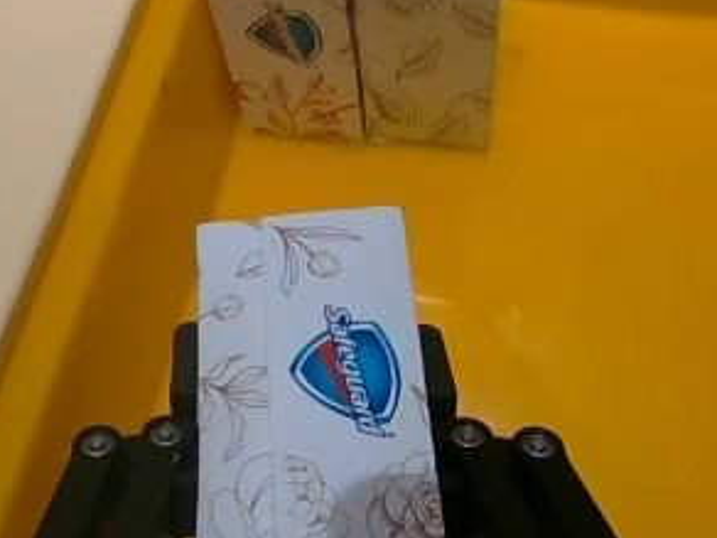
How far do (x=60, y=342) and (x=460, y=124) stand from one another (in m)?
0.132

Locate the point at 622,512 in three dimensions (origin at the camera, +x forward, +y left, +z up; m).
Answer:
(0.242, -0.061, -0.057)

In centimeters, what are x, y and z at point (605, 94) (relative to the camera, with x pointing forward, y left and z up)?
(29.3, -7.3, 5.2)

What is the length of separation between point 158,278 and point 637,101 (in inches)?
5.97

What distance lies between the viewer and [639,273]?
10.55 inches

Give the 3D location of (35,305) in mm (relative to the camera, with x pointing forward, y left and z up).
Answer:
(188, 64, -7)

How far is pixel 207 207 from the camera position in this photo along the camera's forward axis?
27.0 centimetres

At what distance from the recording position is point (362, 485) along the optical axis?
14.8cm

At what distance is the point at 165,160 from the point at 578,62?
139 mm

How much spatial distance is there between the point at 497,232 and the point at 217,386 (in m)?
0.140

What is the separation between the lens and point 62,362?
0.187m

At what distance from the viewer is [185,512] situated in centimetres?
14.8

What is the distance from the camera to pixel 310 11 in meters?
0.233

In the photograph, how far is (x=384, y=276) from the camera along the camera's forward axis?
0.160m

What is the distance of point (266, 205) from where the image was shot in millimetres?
279

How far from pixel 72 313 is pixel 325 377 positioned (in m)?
0.064

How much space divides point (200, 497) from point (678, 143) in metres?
0.193

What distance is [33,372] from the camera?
0.183m

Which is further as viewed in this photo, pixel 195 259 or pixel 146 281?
pixel 195 259

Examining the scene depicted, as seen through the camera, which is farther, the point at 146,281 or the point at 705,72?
the point at 705,72

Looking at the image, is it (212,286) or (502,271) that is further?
(502,271)

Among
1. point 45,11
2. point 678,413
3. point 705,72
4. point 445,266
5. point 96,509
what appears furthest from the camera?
point 45,11

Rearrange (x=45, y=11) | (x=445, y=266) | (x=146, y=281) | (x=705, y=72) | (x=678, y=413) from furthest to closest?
(x=45, y=11)
(x=705, y=72)
(x=445, y=266)
(x=678, y=413)
(x=146, y=281)
